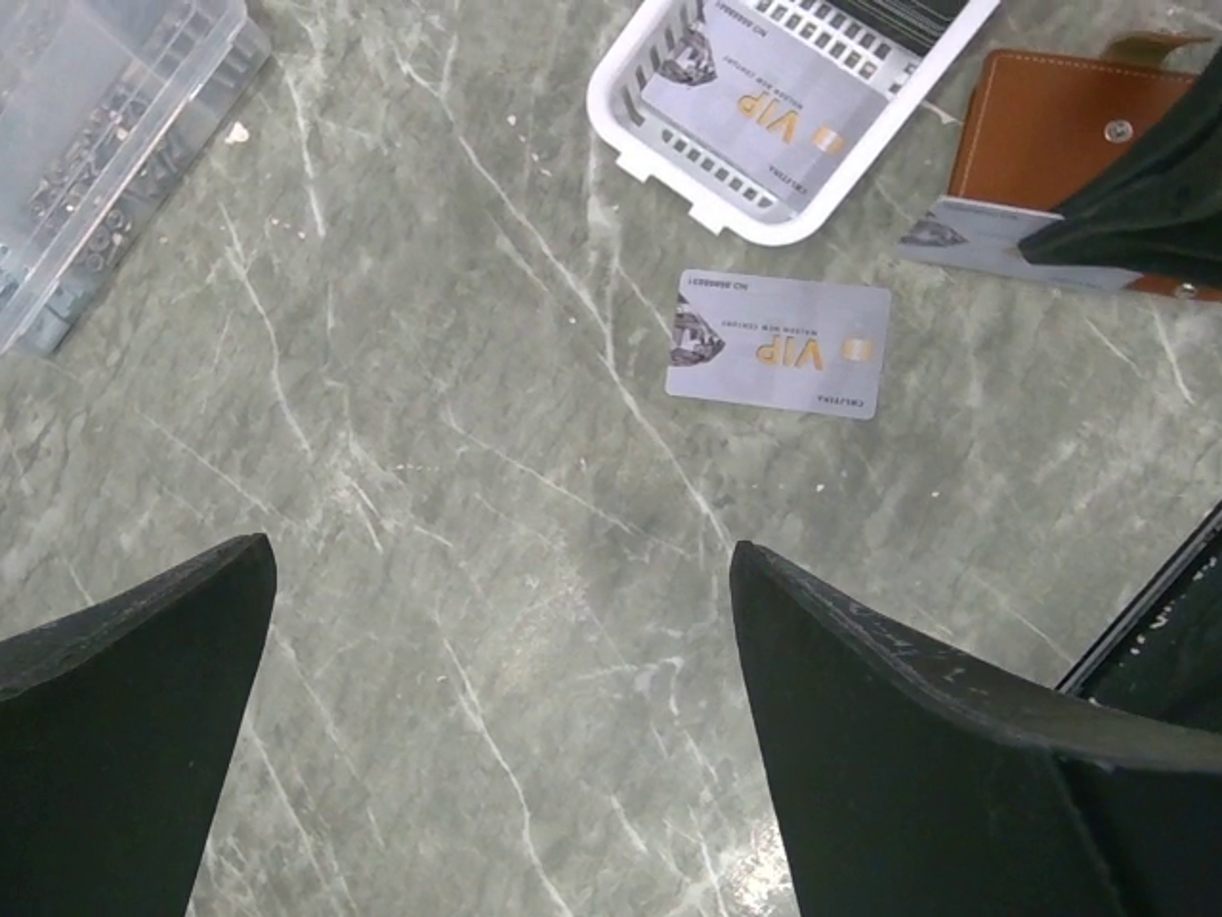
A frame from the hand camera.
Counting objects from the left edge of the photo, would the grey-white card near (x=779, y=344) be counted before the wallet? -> yes
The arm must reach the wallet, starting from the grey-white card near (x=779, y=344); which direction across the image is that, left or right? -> right
